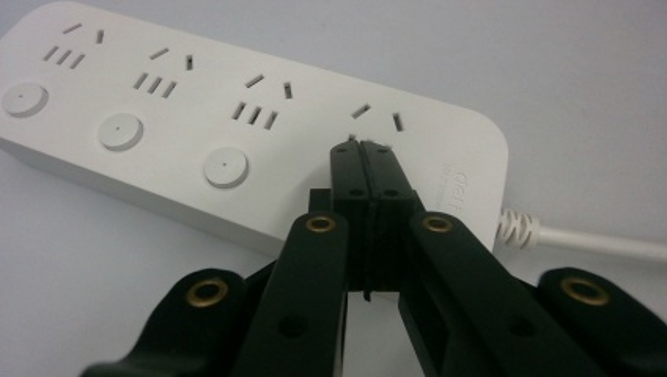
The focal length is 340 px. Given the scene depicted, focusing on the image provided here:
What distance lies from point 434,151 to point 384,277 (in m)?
0.051

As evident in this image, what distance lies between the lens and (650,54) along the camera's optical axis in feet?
0.566

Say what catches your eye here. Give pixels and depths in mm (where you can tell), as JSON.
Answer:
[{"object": "cable", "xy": [581, 241]}, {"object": "power strip", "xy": [195, 101], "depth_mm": 127}]

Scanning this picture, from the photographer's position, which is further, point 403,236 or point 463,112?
point 463,112

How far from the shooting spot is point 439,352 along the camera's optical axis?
6.6 centimetres

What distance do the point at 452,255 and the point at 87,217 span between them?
5.81 inches

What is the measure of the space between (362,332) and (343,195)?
0.064 meters

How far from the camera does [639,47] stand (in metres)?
0.174

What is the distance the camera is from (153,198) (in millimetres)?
120

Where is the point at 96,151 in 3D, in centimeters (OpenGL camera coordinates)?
(-8.3, 1.3, -11.9)

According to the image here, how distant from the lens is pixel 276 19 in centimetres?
18.9

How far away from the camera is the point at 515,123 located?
15.8cm

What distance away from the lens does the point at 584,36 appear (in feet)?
0.587

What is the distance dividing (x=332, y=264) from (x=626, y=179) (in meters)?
0.150

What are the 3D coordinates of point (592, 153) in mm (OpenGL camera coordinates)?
(115, 16, -150)

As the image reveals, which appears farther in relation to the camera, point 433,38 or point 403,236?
point 433,38

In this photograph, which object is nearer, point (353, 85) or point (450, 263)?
point (450, 263)

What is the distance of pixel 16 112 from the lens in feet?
0.408
